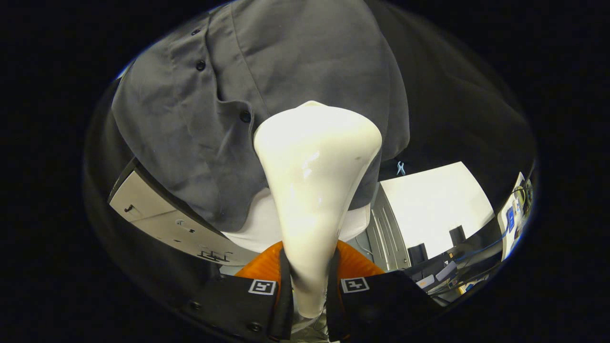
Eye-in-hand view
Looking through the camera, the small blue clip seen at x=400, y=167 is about 131.0 cm away.
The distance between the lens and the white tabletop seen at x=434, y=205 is 47.8 cm.
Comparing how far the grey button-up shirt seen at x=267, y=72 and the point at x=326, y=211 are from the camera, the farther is the grey button-up shirt seen at x=267, y=72.
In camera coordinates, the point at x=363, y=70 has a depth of 11.8 cm.
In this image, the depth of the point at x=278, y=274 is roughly 8.0 cm.
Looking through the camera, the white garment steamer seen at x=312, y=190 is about 10.5 cm away.
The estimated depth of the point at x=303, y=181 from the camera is 10.7 cm.
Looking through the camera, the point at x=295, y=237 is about 10.3 cm away.
